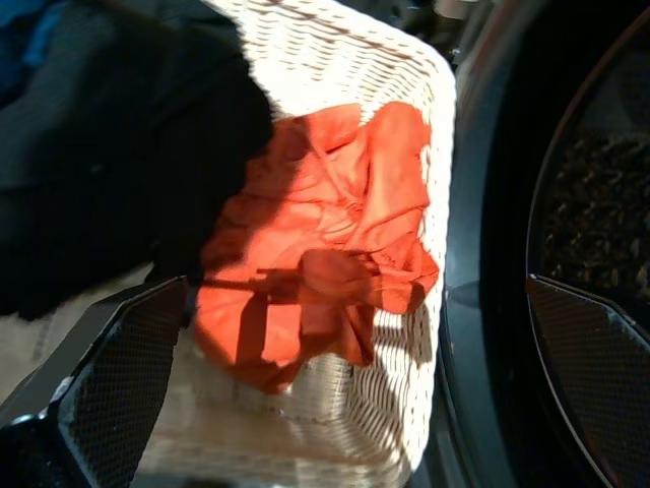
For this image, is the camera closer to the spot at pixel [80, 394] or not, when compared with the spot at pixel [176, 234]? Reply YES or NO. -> YES.
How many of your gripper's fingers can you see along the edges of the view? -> Two fingers
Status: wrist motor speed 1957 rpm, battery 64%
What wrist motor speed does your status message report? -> The status message reports a wrist motor speed of 1957 rpm.
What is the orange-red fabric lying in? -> The orange-red fabric is lying in a white woven basket.
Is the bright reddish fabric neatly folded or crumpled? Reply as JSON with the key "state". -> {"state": "crumpled"}
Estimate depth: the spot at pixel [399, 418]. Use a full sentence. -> Judging by eye, the spot at pixel [399, 418] is 9.8 in from the camera.
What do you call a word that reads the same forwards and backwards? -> A palindrome
